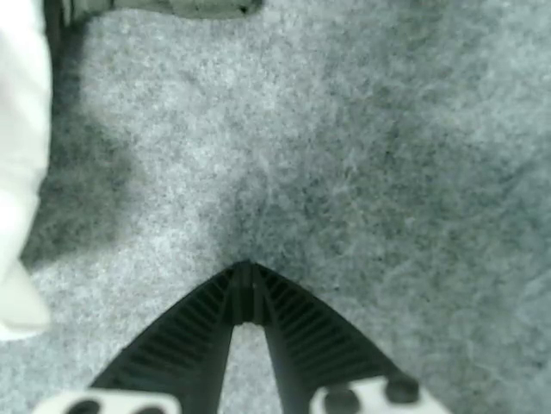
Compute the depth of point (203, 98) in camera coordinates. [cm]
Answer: 10.7
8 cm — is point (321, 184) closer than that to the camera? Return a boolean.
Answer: False
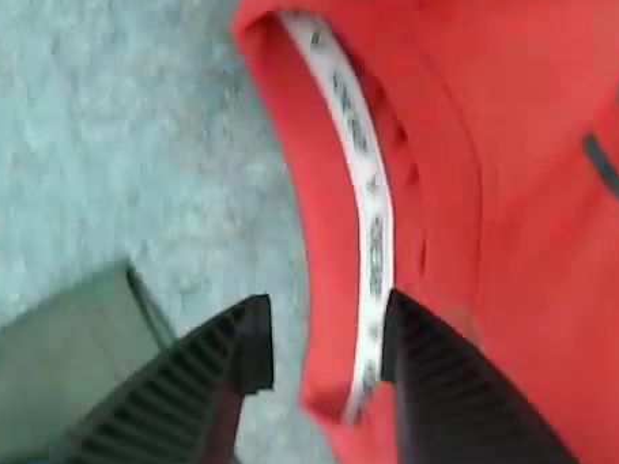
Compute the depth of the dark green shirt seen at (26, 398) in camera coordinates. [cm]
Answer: 19.4
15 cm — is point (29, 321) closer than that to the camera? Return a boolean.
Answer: False
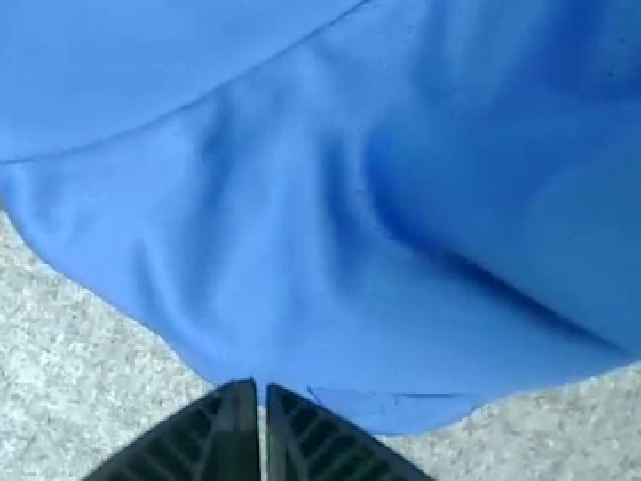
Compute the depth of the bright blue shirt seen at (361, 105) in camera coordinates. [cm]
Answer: 16.1
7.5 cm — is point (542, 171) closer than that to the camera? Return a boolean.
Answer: False
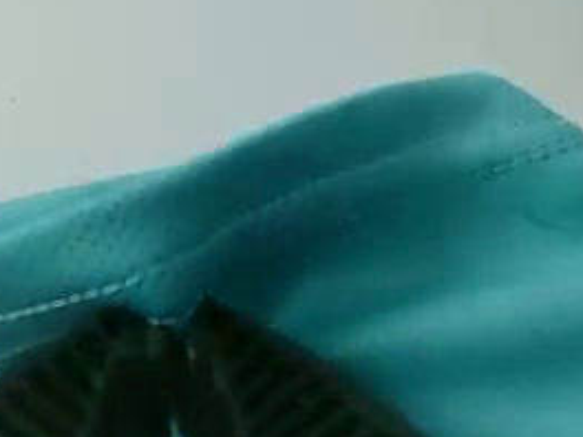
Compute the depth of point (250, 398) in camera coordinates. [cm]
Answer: 11.3
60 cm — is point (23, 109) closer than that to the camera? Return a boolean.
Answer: True
